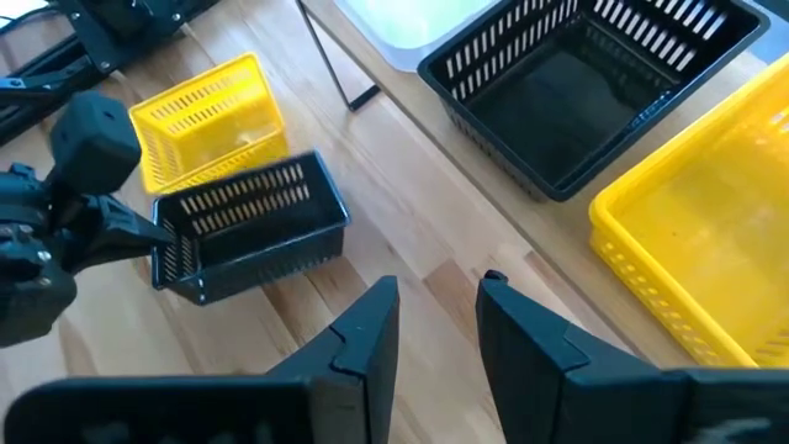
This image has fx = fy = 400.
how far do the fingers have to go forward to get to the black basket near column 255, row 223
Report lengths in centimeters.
27.0
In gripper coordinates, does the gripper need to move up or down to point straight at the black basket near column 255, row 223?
down
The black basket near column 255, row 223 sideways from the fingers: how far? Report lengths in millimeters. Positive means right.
-154
